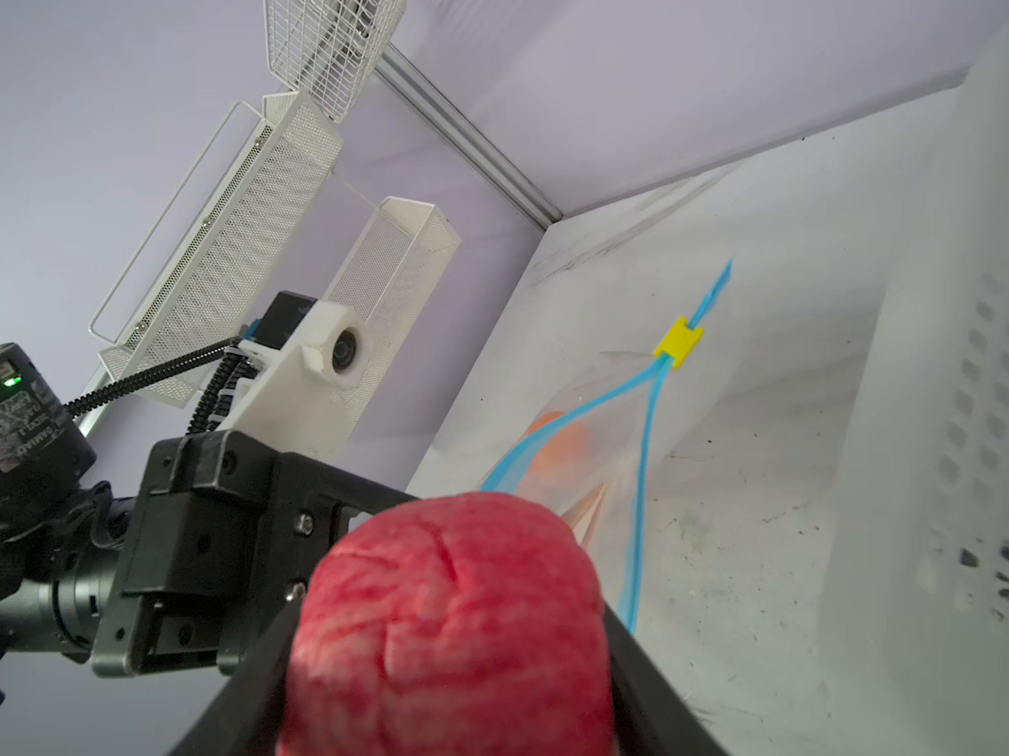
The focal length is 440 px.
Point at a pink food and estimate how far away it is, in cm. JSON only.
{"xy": [451, 668], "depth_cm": 6.2}
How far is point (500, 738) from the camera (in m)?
0.060
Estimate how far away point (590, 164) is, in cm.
58.1
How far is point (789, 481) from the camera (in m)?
0.243
